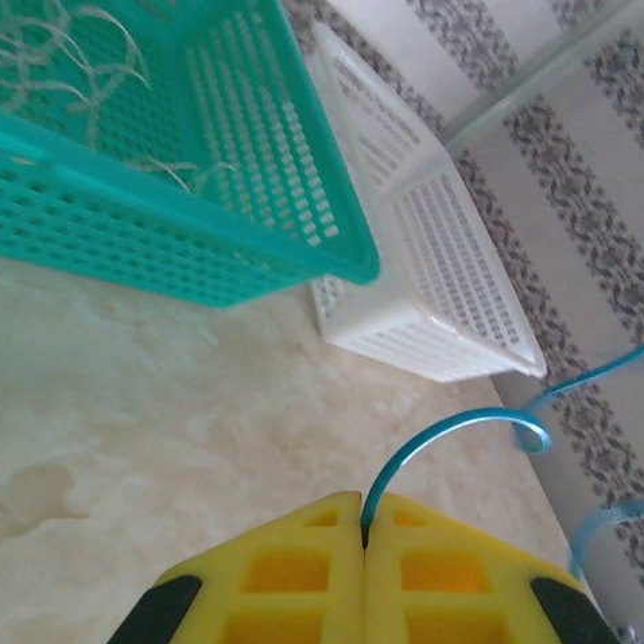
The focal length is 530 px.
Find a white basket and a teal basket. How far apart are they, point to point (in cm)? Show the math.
White basket: at (442, 317), depth ≈ 36.7 cm
Teal basket: at (143, 144), depth ≈ 36.8 cm
Offset in the image plane ≈ 24.1 cm
Depth offset = 36.8 − 36.7 = 0.1 cm
Total distance = √(offset in the image plane² + depth offset²) = √(24.1² + 0.1²) = 24.1 cm
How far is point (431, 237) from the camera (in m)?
0.640
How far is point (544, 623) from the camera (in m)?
0.055
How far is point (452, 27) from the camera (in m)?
0.674
